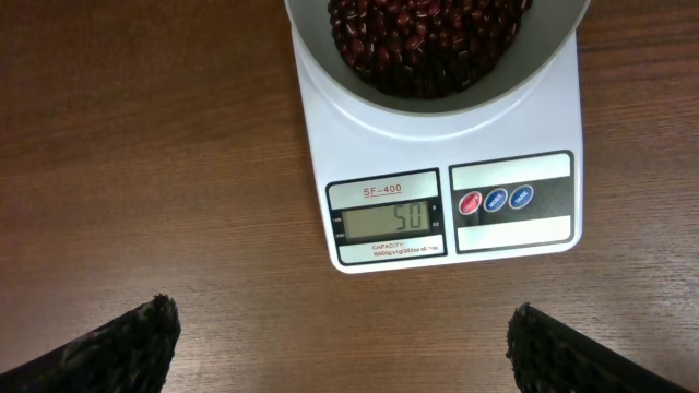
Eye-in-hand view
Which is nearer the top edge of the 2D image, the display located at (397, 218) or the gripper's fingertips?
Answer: The display located at (397, 218) is closer to the top edge than the gripper's fingertips.
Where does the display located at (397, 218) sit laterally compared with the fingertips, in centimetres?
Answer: Maybe 2.9 centimetres right.
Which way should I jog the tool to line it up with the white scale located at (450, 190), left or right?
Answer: The white scale located at (450, 190)? right.
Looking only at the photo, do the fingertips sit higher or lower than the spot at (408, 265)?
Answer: In the photo, the fingertips appear lower than the spot at (408, 265).
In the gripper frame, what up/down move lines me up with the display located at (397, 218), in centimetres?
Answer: It's 3.6 centimetres down in the gripper's frame.
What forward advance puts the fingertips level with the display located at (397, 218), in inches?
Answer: Something like 4.7 inches.
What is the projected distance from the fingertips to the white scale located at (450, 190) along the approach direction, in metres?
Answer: I'd say 0.119 metres.
